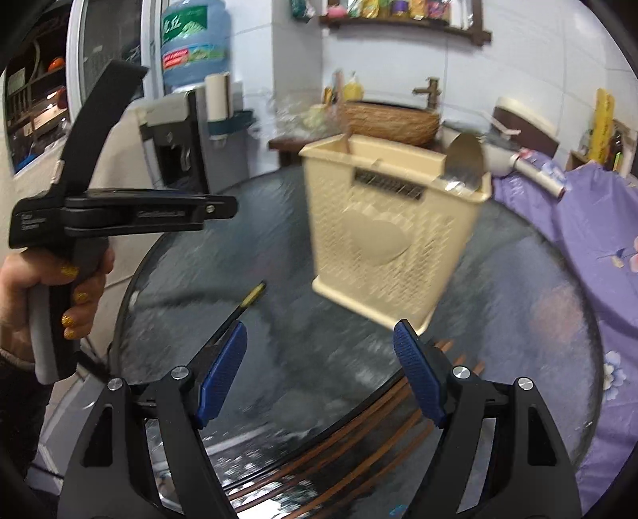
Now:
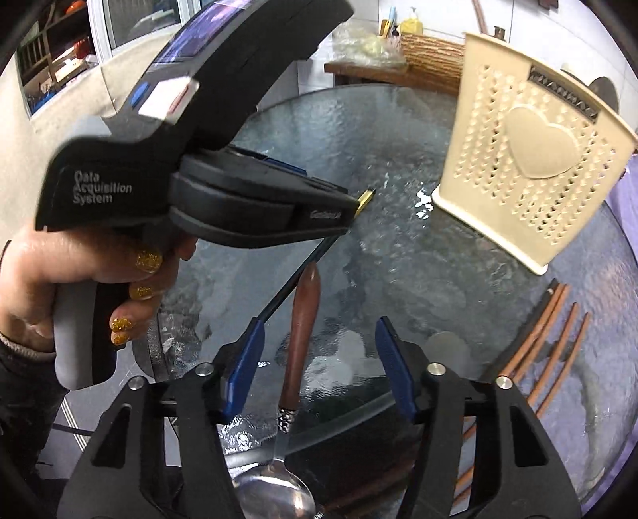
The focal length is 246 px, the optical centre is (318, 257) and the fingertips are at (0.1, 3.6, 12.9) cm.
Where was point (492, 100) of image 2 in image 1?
[330, 204]
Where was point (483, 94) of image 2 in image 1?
[322, 200]
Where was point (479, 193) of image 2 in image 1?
[344, 278]
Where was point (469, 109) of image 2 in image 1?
[317, 214]
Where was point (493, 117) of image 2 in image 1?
[334, 218]
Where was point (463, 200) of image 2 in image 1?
[334, 284]
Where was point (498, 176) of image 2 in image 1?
[353, 263]
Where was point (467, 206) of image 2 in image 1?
[339, 289]
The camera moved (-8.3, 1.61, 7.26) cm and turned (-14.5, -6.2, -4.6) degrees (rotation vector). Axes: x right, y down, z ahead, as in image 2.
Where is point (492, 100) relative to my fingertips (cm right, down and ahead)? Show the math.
Match in image 1: (330, 204)
Lens distortion: too large to triangulate
Estimated depth ~ 11.1 cm
Right of the camera ~ 12.0 cm
Down from the camera ~ -10.8 cm
From the fingertips = (right, down, depth) - fingertips = (12.0, -10.8, 11.1) - (0.1, 3.6, 12.9) = (11.9, -14.4, -1.8) cm
Between the fingers? no
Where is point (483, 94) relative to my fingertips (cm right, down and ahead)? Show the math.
Match in image 1: (322, 200)
Lens distortion: too large to triangulate
Estimated depth ~ 11.3 cm
Right of the camera ~ 11.5 cm
Down from the camera ~ -11.4 cm
From the fingertips = (right, down, depth) - fingertips = (11.5, -11.4, 11.3) - (0.1, 3.6, 12.9) = (11.4, -15.0, -1.6) cm
Between the fingers? no
